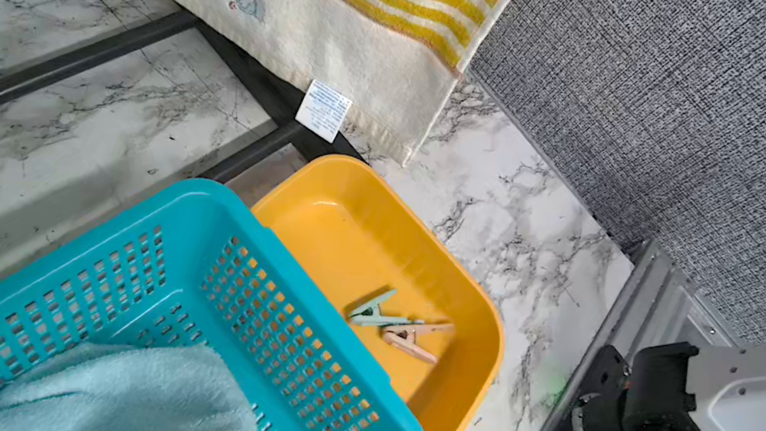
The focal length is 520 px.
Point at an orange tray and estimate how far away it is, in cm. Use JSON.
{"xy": [363, 245], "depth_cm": 52.1}
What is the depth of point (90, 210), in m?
0.422
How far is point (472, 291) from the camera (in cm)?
48.8
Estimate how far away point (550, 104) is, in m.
0.748
